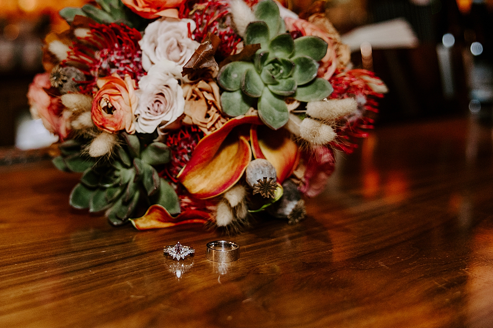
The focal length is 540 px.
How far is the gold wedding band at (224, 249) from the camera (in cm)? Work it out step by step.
Edges: (206, 251), (239, 251)
True span ~ 2.9 cm
Span in pixels = 239 - 206 = 33 px
Distance = focal length * true span / span in pixels = 540 * 2.9 / 33 = 47.5 cm
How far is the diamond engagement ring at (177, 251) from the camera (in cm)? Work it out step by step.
Edges: (163, 250), (194, 251)
True span ~ 2.8 cm
Span in pixels = sqrt((194 - 163)**2 + (251 - 250)**2) = 31 px
Distance = focal length * true span / span in pixels = 540 * 2.8 / 31 = 48.8 cm
